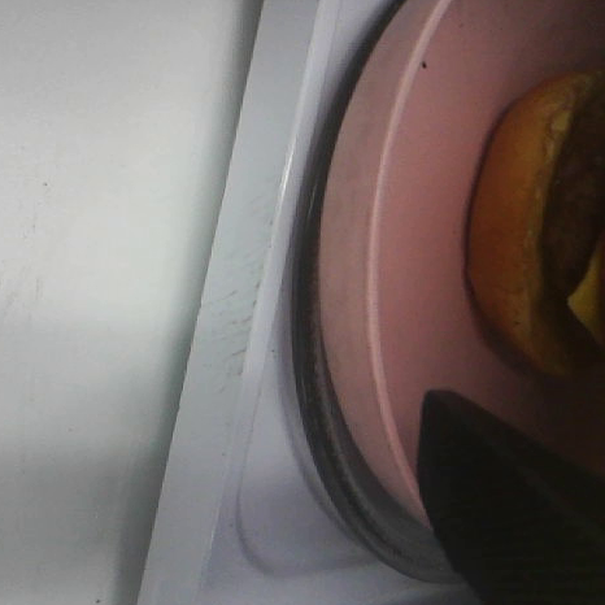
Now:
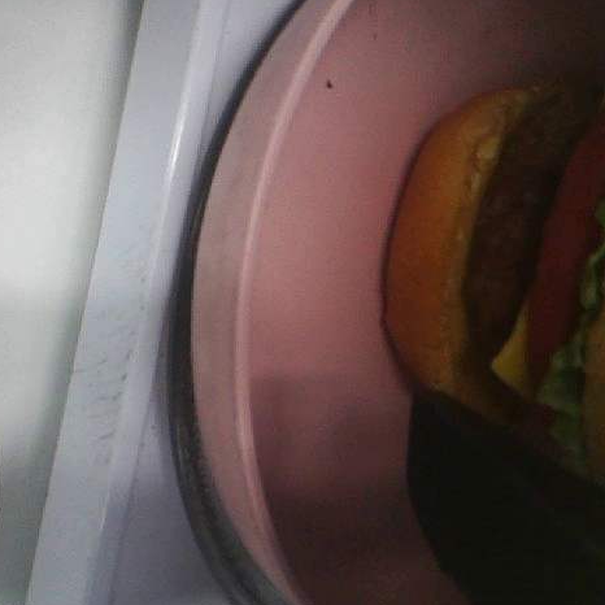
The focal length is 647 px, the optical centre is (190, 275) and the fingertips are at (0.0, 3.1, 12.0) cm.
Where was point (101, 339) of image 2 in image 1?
[230, 276]
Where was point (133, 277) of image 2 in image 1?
[260, 222]
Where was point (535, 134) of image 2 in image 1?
[602, 108]
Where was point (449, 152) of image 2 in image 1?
[527, 124]
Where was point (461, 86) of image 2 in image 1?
[531, 73]
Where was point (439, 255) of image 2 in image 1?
[519, 210]
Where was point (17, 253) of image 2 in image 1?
[153, 208]
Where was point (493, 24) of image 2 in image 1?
[558, 20]
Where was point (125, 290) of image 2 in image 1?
[252, 233]
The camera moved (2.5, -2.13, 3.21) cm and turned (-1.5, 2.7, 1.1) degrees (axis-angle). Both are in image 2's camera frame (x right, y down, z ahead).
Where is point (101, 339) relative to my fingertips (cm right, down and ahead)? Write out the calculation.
In image 1: (230, 276)
Lens distortion: small
With the camera's turn undone = (230, 276) rotated by (1.5, -2.7, -1.1) degrees = (199, 259)
Shift in x = 199 - 101 = 98 px
Pixels from centre = 199 - 190 = 9 px
Depth = (focal length * move right - pixels from centre * move ahead) / shift = (647 * 2.5 - 9 * 3.21) / 98 = (1617.5 - 28.89) / 98 = 1588.61 / 98 = 16.2 cm
Right of the camera = (x - centre x) * depth / focal length = (101 - 190) * 16.2 / 647 = -2.2 cm
Down from the camera = (y - centre y) * depth / focal length = (339 - 275) * 16.2 / 647 = 1.6 cm
From the fingertips = (right, down, depth) - fingertips = (-2.2, 1.6, 16.2) - (0.0, 3.1, 12.0) = (-2.2, -1.5, 4.2) cm
Between the fingers? no
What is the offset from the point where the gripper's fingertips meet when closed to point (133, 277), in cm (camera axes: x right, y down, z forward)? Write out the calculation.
In image 1: (260, 222)
Lens distortion: small
With the camera's turn undone = (260, 222) rotated by (1.5, -2.7, -1.1) degrees = (228, 204)
Shift in x = 228 - 133 = 95 px
Pixels from centre = 228 - 190 = 38 px
Depth = (focal length * move right - pixels from centre * move ahead) / shift = (647 * 2.5 - 38 * 3.21) / 95 = (1617.5 - 121.98) / 95 = 1495.52 / 95 = 15.7 cm
Right of the camera = (x - centre x) * depth / focal length = (133 - 190) * 15.7 / 647 = -1.4 cm
Down from the camera = (y - centre y) * depth / focal length = (277 - 275) * 15.7 / 647 = 0.0 cm
From the fingertips = (right, down, depth) - fingertips = (-1.4, 0.0, 15.7) - (0.0, 3.1, 12.0) = (-1.4, -3.1, 3.7) cm
Between the fingers? no
